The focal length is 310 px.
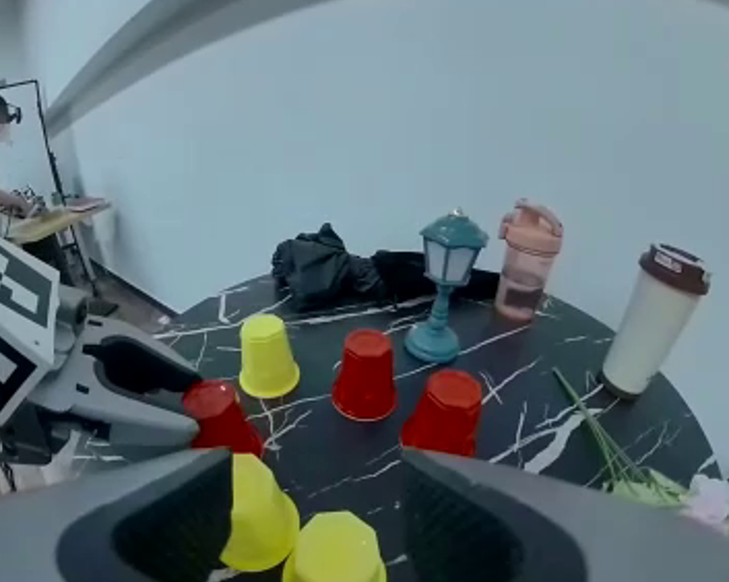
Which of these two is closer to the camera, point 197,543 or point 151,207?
point 197,543

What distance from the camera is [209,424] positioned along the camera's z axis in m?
0.21

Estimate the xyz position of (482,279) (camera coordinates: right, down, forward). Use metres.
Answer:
(0.221, -0.022, 0.578)

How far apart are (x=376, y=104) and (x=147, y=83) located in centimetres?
110.3

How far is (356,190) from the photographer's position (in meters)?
0.77

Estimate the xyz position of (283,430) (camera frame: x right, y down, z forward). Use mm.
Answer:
(-81, 145, 297)

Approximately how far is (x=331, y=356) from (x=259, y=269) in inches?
30.41

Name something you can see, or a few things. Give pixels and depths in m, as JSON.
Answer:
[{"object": "pink bottle", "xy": [531, 256], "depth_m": 0.465}]

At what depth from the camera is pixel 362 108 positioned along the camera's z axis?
2.198ft

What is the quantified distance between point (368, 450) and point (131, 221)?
1.97 meters

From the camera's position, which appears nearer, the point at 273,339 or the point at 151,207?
the point at 273,339

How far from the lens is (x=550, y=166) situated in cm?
54.3

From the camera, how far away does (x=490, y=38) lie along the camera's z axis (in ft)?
1.61

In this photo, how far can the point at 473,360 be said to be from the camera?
419 mm

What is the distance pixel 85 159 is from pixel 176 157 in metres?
1.41

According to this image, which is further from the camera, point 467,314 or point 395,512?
point 467,314

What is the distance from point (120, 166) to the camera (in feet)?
4.49

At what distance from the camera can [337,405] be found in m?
0.33
